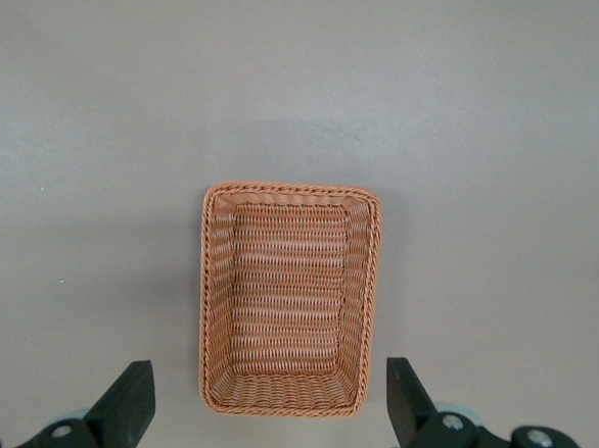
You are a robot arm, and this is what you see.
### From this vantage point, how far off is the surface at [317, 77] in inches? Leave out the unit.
22.2

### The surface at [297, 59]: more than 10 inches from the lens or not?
yes

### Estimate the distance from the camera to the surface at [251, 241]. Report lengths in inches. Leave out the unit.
23.2

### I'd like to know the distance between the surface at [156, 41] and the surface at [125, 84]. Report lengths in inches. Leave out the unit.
3.0

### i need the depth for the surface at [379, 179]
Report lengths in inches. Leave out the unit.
23.1

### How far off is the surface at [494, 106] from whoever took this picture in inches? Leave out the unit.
22.6

